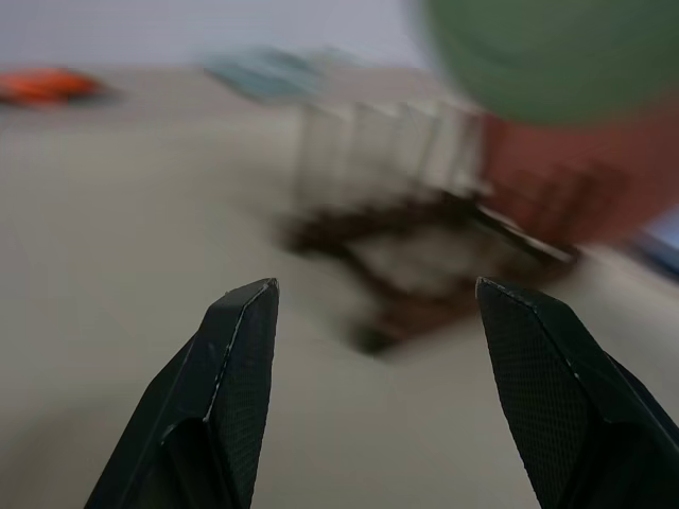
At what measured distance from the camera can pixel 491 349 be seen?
0.096 m

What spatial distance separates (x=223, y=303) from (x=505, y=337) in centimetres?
5.8

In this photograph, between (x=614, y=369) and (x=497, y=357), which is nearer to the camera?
(x=614, y=369)

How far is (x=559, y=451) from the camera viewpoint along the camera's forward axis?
66 millimetres

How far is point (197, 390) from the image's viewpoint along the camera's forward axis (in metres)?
0.061

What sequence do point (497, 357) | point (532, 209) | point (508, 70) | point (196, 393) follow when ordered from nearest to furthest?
point (196, 393), point (497, 357), point (508, 70), point (532, 209)

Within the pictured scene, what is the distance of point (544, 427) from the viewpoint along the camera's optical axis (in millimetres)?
70

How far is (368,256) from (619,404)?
23.3 centimetres

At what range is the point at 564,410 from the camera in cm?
6.5

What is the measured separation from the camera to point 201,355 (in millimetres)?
67

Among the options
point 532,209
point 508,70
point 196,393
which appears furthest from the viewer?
point 532,209

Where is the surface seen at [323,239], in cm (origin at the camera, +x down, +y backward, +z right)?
(-1.2, -28.7, -1.1)

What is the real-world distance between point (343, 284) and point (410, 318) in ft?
0.183

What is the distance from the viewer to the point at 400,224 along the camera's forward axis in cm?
33.4

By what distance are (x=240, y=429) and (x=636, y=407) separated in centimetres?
6.0

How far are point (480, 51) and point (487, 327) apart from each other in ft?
0.615

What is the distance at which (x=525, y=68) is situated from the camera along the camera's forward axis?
21.4cm

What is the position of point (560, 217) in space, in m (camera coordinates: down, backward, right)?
(-0.028, -0.299, 0.159)

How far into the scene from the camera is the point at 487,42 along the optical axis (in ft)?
0.734

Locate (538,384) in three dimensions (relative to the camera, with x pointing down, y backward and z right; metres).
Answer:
(0.023, -0.073, 0.035)

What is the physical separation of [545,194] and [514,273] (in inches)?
2.41

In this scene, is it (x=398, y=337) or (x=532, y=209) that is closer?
(x=398, y=337)

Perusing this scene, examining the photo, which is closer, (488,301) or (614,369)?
(614,369)
